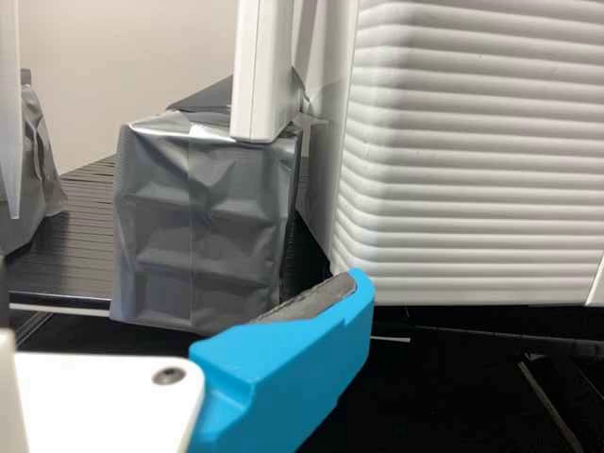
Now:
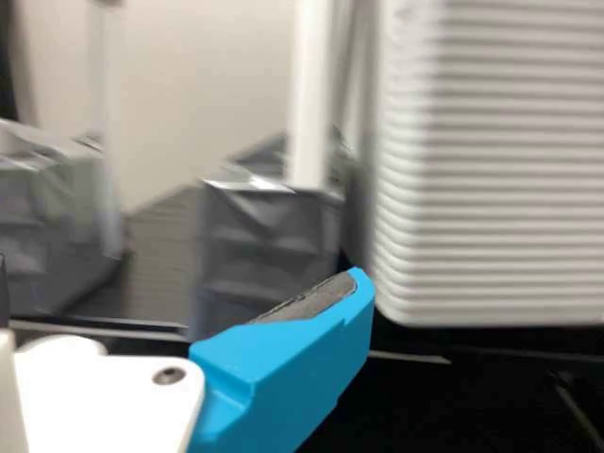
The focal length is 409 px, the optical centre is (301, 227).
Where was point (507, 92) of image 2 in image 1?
[498, 27]
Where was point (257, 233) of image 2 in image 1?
[194, 193]
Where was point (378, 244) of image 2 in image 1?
[339, 211]
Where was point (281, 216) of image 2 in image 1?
[224, 173]
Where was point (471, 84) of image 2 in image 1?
[456, 13]
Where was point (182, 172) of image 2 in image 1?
hidden
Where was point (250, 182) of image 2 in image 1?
[186, 131]
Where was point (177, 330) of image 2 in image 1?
[104, 305]
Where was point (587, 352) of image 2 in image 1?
[556, 333]
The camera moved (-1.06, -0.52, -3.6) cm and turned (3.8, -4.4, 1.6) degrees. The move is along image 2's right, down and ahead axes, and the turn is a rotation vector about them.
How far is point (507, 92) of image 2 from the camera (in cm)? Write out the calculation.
Match in image 1: (498, 27)
Lens distortion: small
Corrected for the turn = (498, 27) rotated by (-3.8, 4.4, -1.6) degrees = (526, 47)
Disparity in y = 47 − 92 = -45 px
Pixels from centre = 47 − 227 = -180 px
Depth = (focal length × move down − pixels from centre × move ahead) ÷ disparity = (409 × (-0.52) − (-180) × (-3.6)) ÷ (-45) = (-212.68 − 648) ÷ (-45) = -860.68 ÷ (-45) = 19.1 cm
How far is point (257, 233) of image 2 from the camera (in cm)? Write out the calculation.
Match in image 1: (194, 193)
Lens distortion: small
Corrected for the turn = (194, 193) rotated by (-3.8, 4.4, -1.6) degrees = (227, 223)
Disparity in x = 227 − 257 = -30 px
Pixels from centre = 227 − 301 = -74 px
Depth = (focal length × move right − pixels from centre × move ahead) ÷ disparity = (409 × (-1.06) − (-74) × (-3.6)) ÷ (-30) = (-433.54 − 266.4) ÷ (-30) = -699.94 ÷ (-30) = 23.3 cm
